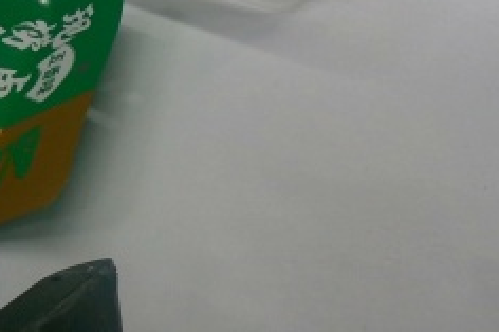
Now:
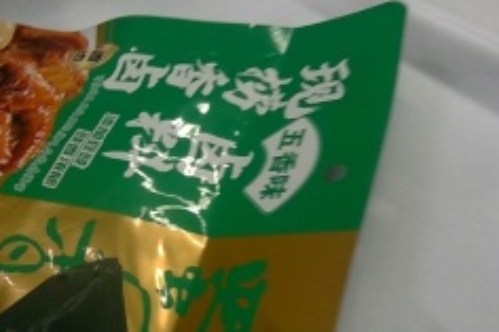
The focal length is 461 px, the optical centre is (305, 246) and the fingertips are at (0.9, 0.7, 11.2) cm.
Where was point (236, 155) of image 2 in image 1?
[18, 78]
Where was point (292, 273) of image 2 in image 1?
[56, 125]
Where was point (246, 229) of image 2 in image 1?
[27, 115]
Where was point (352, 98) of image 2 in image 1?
[95, 26]
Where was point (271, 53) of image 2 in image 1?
[38, 10]
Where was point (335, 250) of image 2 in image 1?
[81, 104]
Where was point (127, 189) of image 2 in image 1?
out of view
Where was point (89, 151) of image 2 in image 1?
out of view
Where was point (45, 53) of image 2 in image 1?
out of view
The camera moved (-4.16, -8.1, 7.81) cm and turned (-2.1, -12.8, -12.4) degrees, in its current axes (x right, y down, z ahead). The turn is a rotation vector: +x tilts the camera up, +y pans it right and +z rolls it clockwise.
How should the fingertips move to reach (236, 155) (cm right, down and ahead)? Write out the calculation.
Match in image 1: (18, 78)
Lens distortion: small
Corrected for the turn = (18, 78) rotated by (2.1, 12.8, 12.4) degrees = (181, 33)
Shift in y = 33 - 155 = -122 px
Pixels from centre = 33 - 246 = -213 px
Depth = (focal length × move down - pixels from centre × move ahead) / shift = (461 × (-8.1) - (-213) × 7.81) / (-122) = (-3734.1 - (-1663.53)) / (-122) = -2070.57 / (-122) = 17.0 cm
Right of the camera = (x - centre x) × depth / focal length = (236 - 305) × 17.0 / 461 = -2.5 cm
Down from the camera = (y - centre y) × depth / focal length = (155 - 246) × 17.0 / 461 = -3.4 cm
From the fingertips = (right, down, depth) - fingertips = (-2.5, -3.4, 17.0) - (0.9, 0.7, 11.2) = (-3.4, -4.1, 5.8) cm
Between the fingers? no
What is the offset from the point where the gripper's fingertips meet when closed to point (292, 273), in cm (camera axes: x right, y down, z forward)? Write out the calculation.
Match in image 1: (56, 125)
Lens distortion: small
Corrected for the turn = (56, 125) rotated by (2.1, 12.8, 12.4) degrees = (204, 81)
Shift in y = 81 - 273 = -192 px
Pixels from centre = 81 - 246 = -165 px
Depth = (focal length × move down - pixels from centre × move ahead) / shift = (461 × (-8.1) - (-165) × 7.81) / (-192) = (-3734.1 - (-1288.65)) / (-192) = -2445.45 / (-192) = 12.7 cm
Right of the camera = (x - centre x) × depth / focal length = (292 - 305) × 12.7 / 461 = -0.4 cm
Down from the camera = (y - centre y) × depth / focal length = (273 - 246) × 12.7 / 461 = 0.7 cm
From the fingertips = (right, down, depth) - fingertips = (-0.4, 0.7, 12.7) - (0.9, 0.7, 11.2) = (-1.3, 0.0, 1.5) cm
Between the fingers? maybe
